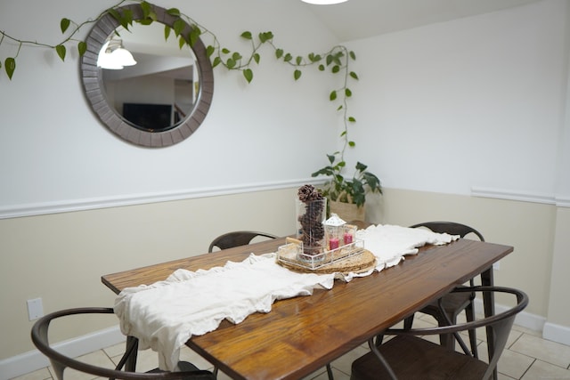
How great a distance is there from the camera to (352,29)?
3572 mm

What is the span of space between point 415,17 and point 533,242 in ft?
6.16

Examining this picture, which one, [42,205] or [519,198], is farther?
[519,198]

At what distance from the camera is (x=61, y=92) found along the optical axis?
2.25m

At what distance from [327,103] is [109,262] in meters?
2.32

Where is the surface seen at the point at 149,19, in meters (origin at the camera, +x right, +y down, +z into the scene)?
(-0.83, -1.05, 2.48)

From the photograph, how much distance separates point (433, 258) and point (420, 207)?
1.57 metres

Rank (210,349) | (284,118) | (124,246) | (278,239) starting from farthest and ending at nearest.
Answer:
(284,118)
(124,246)
(278,239)
(210,349)

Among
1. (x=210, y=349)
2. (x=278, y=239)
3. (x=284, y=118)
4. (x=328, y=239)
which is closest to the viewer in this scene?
(x=210, y=349)

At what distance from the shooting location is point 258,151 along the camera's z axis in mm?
3250

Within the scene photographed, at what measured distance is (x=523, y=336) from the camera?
2689 millimetres

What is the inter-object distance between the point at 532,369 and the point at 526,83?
5.94 ft

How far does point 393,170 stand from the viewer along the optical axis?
3.52 metres

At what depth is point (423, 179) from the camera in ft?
10.9

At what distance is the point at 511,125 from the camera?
2824mm

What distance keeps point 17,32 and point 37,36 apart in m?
0.09

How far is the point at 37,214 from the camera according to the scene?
87.7 inches

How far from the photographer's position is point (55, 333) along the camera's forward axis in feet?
7.73

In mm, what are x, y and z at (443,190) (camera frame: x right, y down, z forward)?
(1252, 0, 3205)

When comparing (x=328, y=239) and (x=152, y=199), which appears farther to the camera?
(x=152, y=199)

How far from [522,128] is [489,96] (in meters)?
0.33

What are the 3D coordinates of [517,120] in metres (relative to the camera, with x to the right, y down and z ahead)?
(1.61, -0.48, 2.79)

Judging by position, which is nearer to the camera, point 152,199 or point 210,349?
point 210,349
